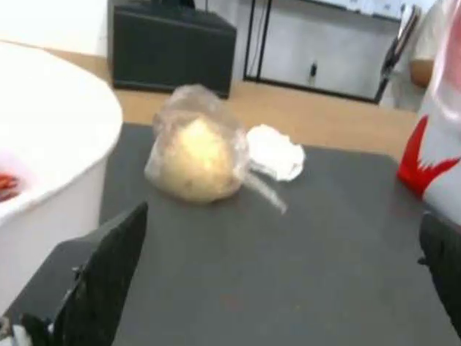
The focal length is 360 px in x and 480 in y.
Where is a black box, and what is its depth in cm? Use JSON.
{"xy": [166, 48], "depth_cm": 57.0}
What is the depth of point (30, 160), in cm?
29.4
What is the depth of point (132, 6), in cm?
55.2
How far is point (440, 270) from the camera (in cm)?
11.0
